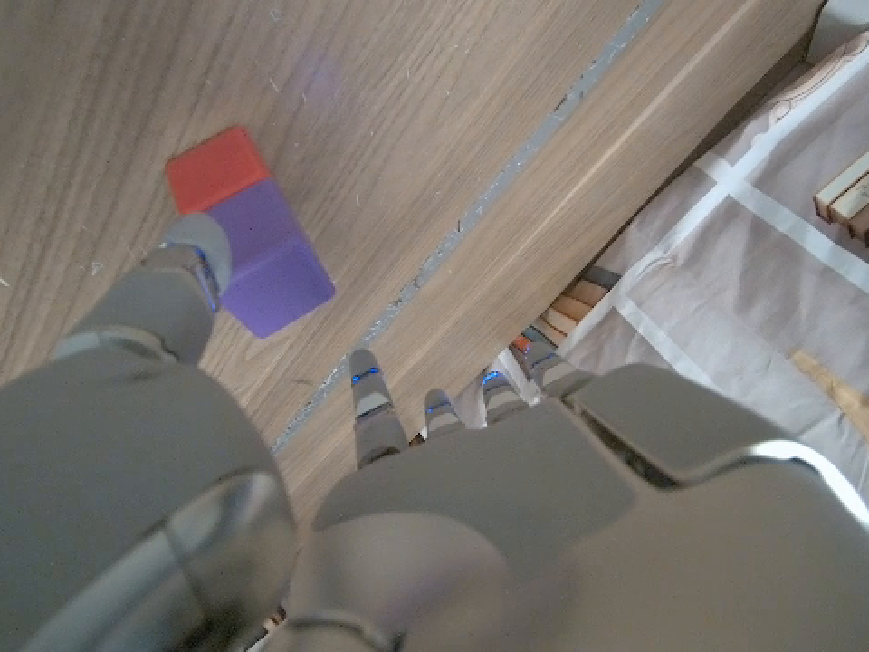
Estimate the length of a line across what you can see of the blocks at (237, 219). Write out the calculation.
Real size: about 8.8 cm
Endpoints: (198, 146), (293, 321)
Size in the image = sqrt((293 - 198)^2 + (321 - 146)^2) = 199 px
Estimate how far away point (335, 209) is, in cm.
25.8
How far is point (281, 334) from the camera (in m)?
0.32
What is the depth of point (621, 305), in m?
0.48
